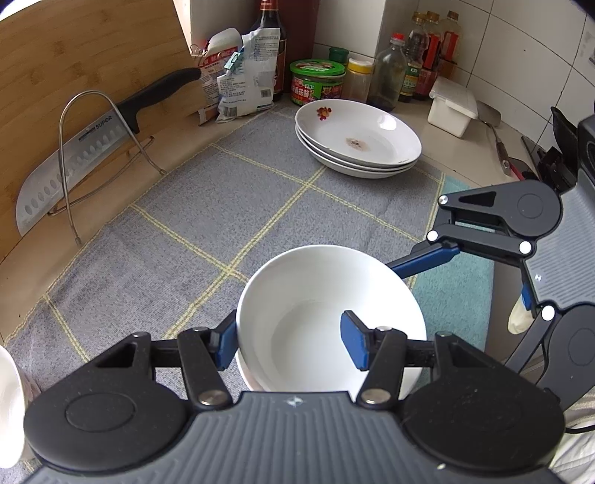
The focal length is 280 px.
Question: how far between the grey checked mat near (222, 208) and the cleaver near (74, 156)
Answer: roughly 18.4 cm

Question: Please tell me the depth of the grey checked mat near (222, 208) as seen from the camera.
Answer: roughly 29.6 cm

Question: Does the camera see the cleaver near (74, 156) from a shorter distance than the point at (279, 153)?
Answer: yes

Question: Estimate depth: the teal cloth near (457, 298).
Answer: roughly 25.1 cm

Question: The point at (344, 332) is how far from the camera?
Answer: roughly 13.9 cm

Question: How far is the point at (296, 268) located from the teal cloth near (457, 298)?
Answer: roughly 19.1 cm

Question: what is distance between the point at (279, 153) and the point at (203, 347)
Answer: roughly 32.3 cm

Question: Is the point at (245, 57) set back farther from the camera than the point at (244, 227)?
Answer: yes

